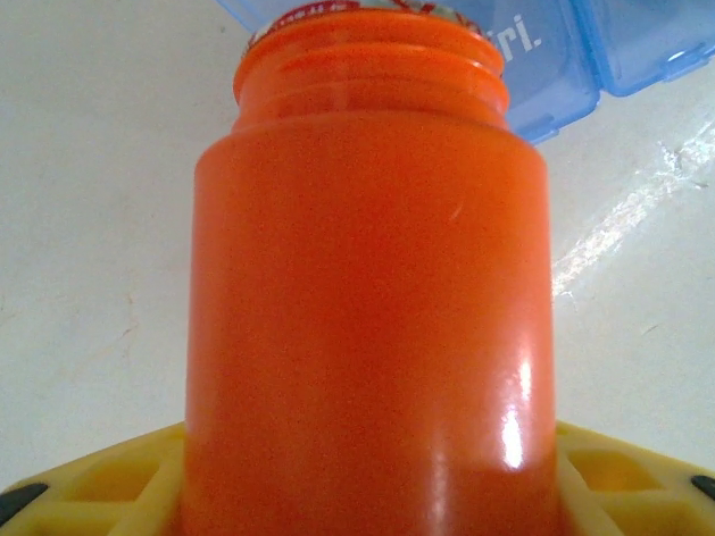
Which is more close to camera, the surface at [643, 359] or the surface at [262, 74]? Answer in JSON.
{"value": "surface at [262, 74]"}

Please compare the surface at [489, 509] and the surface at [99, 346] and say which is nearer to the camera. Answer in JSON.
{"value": "surface at [489, 509]"}

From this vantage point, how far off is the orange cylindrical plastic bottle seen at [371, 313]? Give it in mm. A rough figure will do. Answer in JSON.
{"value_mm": 55}

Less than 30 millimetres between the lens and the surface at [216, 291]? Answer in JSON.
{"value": false}

